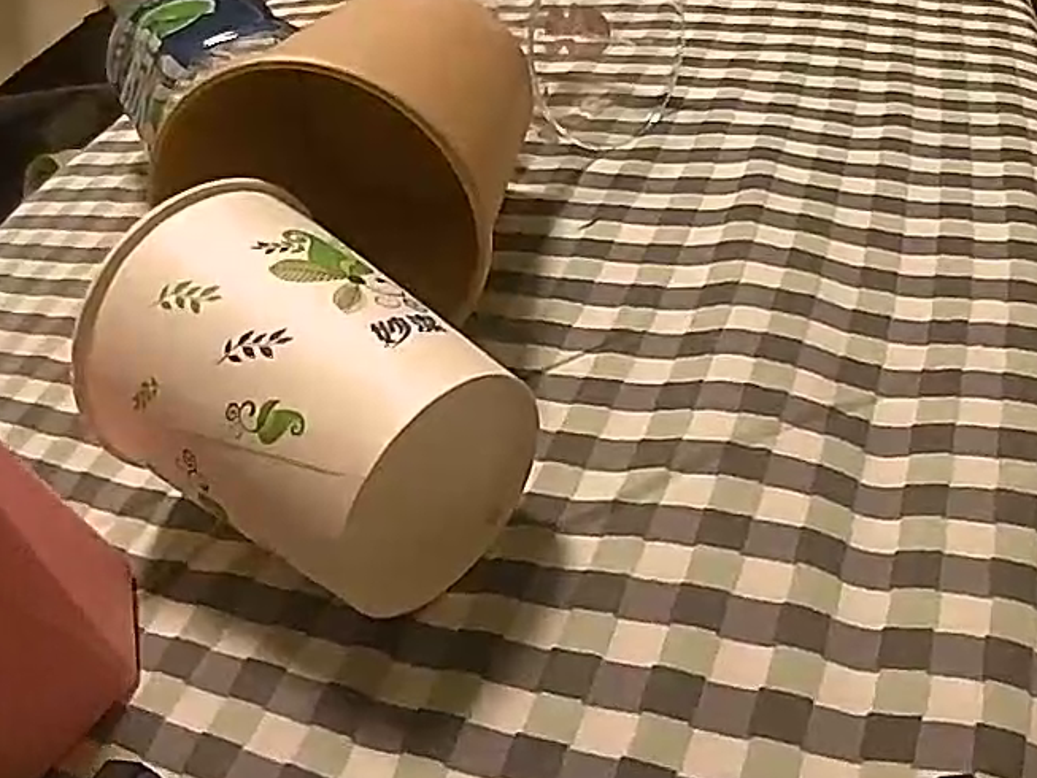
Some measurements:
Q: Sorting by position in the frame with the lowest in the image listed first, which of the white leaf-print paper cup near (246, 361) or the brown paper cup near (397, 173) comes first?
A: The white leaf-print paper cup.
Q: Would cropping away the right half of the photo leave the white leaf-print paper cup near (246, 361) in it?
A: Yes.
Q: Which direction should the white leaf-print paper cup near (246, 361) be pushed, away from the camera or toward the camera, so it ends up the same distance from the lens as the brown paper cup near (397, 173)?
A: Away from the camera.
